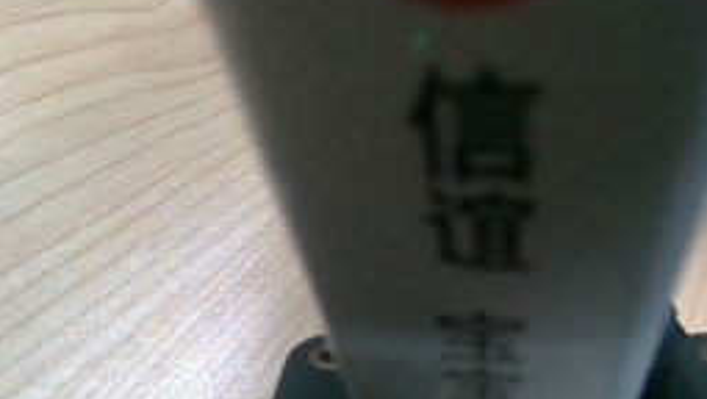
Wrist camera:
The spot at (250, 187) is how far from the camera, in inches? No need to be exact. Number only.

6

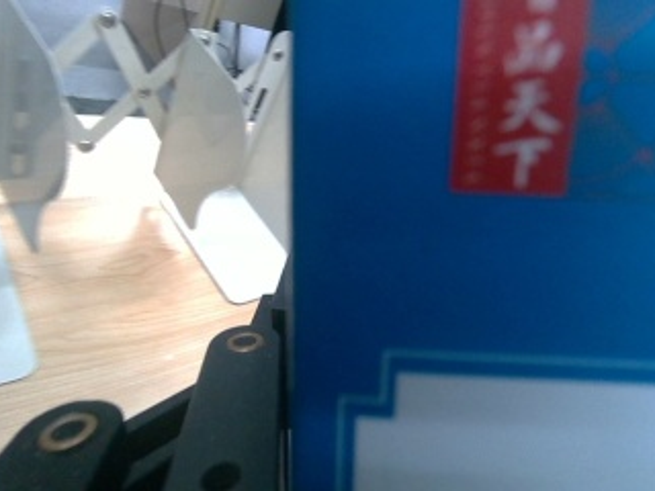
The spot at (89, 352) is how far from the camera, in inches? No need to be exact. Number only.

11

